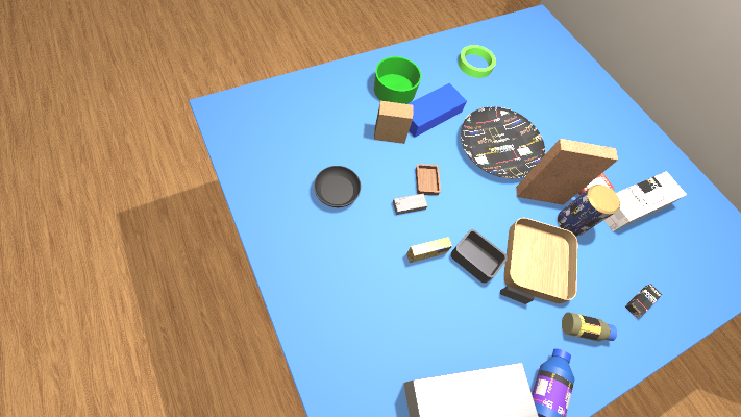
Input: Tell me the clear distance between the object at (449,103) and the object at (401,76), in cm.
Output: 2.2
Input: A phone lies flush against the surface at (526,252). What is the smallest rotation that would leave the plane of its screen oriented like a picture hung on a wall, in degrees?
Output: 90
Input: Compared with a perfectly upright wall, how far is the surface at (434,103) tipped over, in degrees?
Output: 90
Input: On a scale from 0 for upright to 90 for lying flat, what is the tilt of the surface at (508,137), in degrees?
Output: 90
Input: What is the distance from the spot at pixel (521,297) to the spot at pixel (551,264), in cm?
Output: 12.4
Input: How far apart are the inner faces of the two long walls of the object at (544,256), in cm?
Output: 13.1
